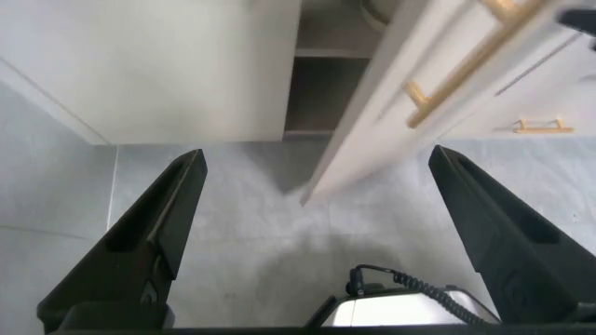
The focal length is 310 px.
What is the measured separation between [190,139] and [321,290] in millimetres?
446

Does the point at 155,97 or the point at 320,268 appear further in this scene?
the point at 320,268

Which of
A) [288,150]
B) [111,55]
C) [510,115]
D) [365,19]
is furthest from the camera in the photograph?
[288,150]

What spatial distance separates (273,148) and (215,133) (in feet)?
0.63

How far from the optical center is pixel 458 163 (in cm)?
14.0

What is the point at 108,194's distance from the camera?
0.69m

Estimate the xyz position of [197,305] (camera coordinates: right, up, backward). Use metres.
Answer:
(-0.220, -0.294, -0.667)

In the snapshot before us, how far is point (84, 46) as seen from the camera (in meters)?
0.36

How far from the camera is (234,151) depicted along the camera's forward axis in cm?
77.1

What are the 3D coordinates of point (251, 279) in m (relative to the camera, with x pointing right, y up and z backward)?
(-0.105, -0.245, -0.692)

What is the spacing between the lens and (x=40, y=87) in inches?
17.17

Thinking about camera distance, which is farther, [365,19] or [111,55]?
[365,19]

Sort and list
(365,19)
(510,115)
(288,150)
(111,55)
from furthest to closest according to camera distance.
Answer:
(288,150) > (510,115) > (365,19) > (111,55)

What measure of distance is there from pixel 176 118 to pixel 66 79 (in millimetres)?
170

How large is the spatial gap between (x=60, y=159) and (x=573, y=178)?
121.7cm

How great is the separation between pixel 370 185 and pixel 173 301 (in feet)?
1.74

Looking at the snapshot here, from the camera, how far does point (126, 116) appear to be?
20.91 inches

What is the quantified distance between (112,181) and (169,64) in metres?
0.42

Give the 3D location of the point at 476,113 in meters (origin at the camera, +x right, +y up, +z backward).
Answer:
(0.353, 0.114, -0.607)

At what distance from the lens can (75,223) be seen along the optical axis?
0.58 metres

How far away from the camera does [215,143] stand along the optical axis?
76.8cm

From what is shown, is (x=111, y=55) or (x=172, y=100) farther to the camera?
(x=172, y=100)

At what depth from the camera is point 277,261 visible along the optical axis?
0.71m
